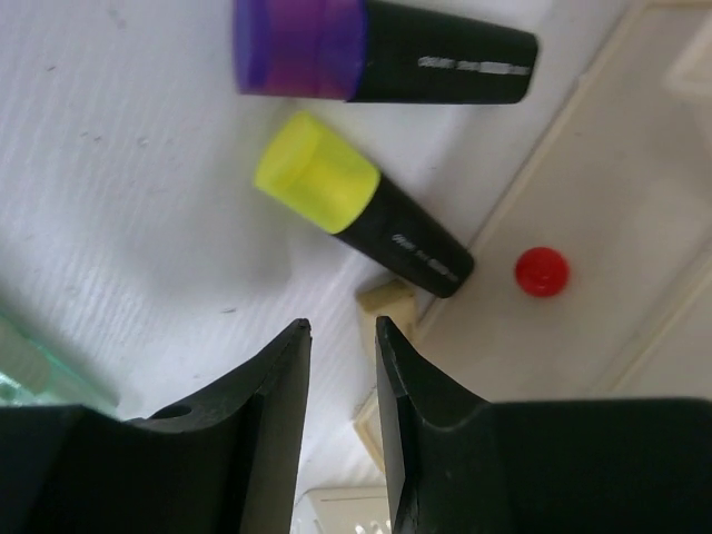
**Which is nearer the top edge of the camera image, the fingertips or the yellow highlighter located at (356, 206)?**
The yellow highlighter located at (356, 206).

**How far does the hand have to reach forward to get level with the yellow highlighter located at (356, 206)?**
1.0 in.

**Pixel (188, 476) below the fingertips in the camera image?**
Yes.

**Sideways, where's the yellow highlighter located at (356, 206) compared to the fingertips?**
Right by 0.2 in.

